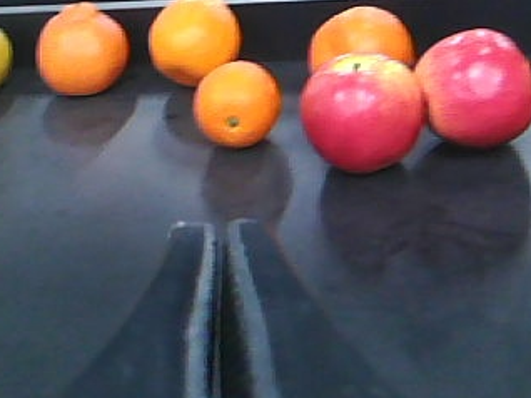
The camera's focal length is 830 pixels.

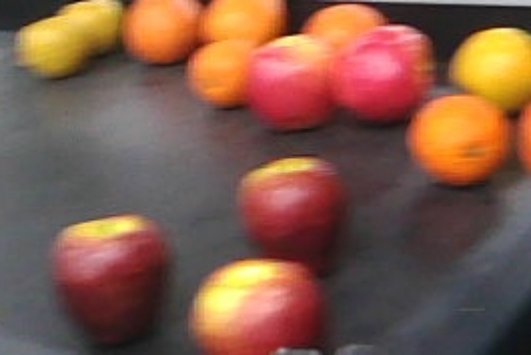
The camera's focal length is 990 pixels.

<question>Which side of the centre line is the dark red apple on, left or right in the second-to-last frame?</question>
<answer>right</answer>
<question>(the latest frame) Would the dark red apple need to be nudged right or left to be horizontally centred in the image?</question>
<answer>right</answer>
